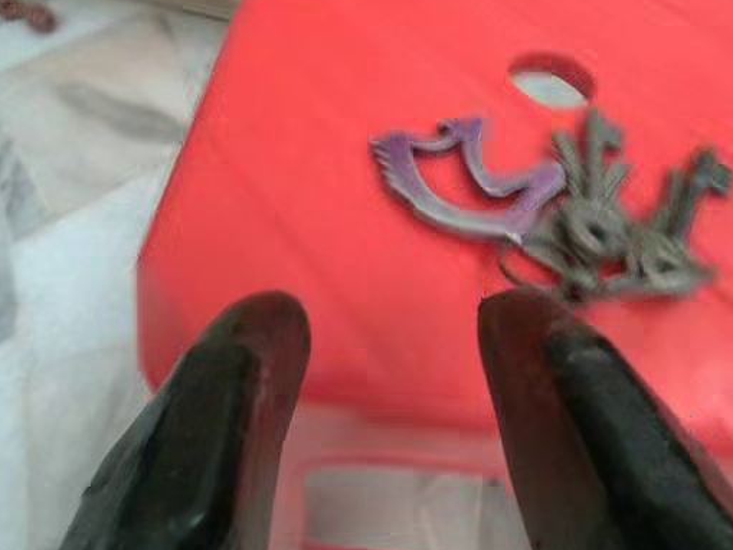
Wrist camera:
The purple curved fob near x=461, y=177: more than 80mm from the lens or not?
yes
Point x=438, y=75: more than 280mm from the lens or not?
no
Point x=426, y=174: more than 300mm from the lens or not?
no
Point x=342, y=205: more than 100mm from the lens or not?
yes
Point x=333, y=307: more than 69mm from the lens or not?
yes
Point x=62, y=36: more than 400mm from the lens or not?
yes
